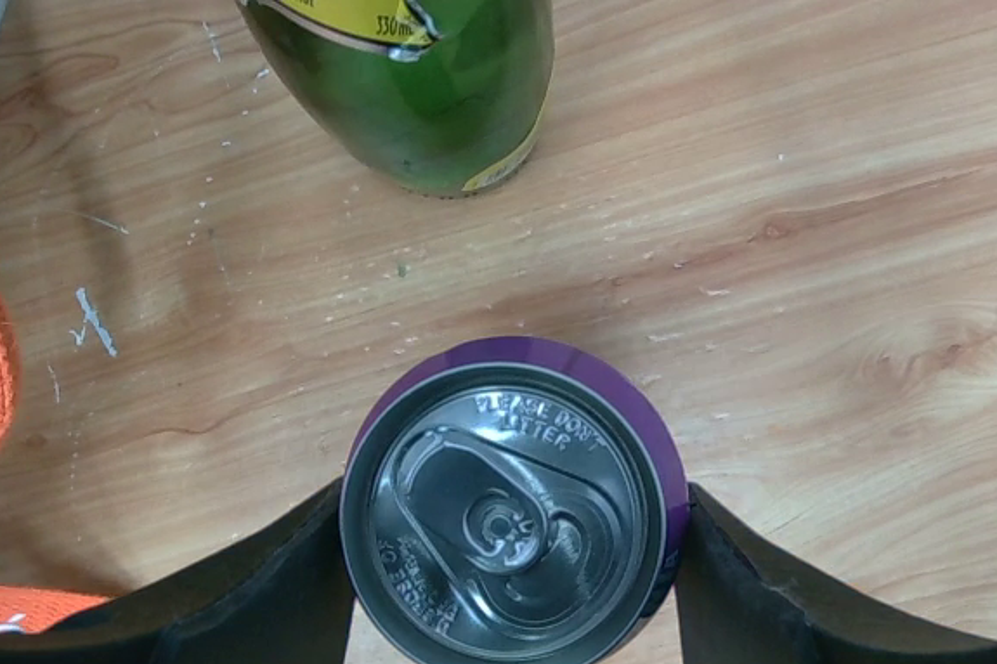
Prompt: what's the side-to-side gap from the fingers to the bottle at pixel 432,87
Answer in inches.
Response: 0.7 in left

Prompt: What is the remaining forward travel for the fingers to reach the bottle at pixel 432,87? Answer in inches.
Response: 2.3 in

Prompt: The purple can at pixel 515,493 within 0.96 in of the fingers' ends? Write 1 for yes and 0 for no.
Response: 0

